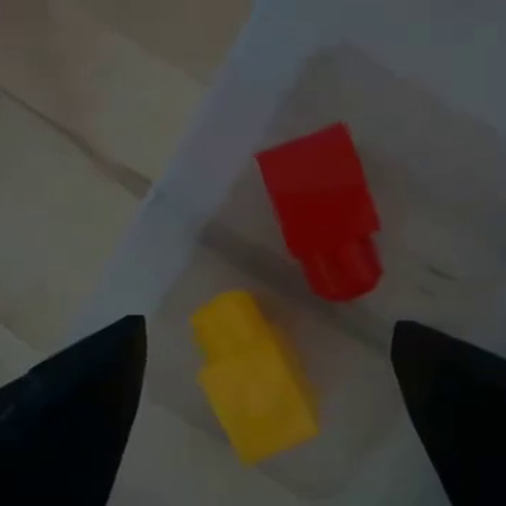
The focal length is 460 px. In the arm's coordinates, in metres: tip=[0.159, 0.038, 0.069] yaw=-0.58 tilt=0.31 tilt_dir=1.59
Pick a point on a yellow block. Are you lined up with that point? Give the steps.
Yellow block: pixel (255, 378)
Where the gripper would land: (294, 280)
Gap right in the picture ~ -0.011 m
Gap up in the picture ~ -0.030 m
Picture right, in the arm's axes = (cos(yaw), sin(yaw)) = (cos(-0.58), sin(-0.58)) = (0.836, -0.548)
Picture up, in the arm's axes = (-sin(yaw), cos(yaw)) = (0.548, 0.836)
Move = gap right * picture right + gap up * picture up = -0.011 * (0.836, -0.548) + (-0.030) * (0.548, 0.836) = (-0.026, -0.019) m
Goal = tip + move = (0.159, 0.038) + (-0.026, -0.019) = (0.133, 0.019) m
Length of the move = sqrt((-0.026)**2 + (-0.019)**2) = 0.032 m
Lined up (within 0.02 m)? 0.032 >= 0.02, so no
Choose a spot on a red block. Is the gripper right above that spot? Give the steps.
Red block: pixel (325, 210)
Where the gripper would land: (294, 280)
Gap right in the picture ~ 0.011 m
Gap up in the picture ~ 0.029 m
Picture right, in the arm's axes = (cos(yaw), sin(yaw)) = (cos(-0.58), sin(-0.58)) = (0.836, -0.548)
Picture up, in the arm's axes = (-sin(yaw), cos(yaw)) = (0.548, 0.836)
Move = gap right * picture right + gap up * picture up = 0.011 * (0.836, -0.548) + 0.029 * (0.548, 0.836) = (0.025, 0.018) m
Goal = tip + move = (0.159, 0.038) + (0.025, 0.018) = (0.184, 0.056) m
Length of the move = sqrt(0.025**2 + 0.018**2) = 0.031 m
Lined up (within 0.02 m)? 0.031 >= 0.02, so no
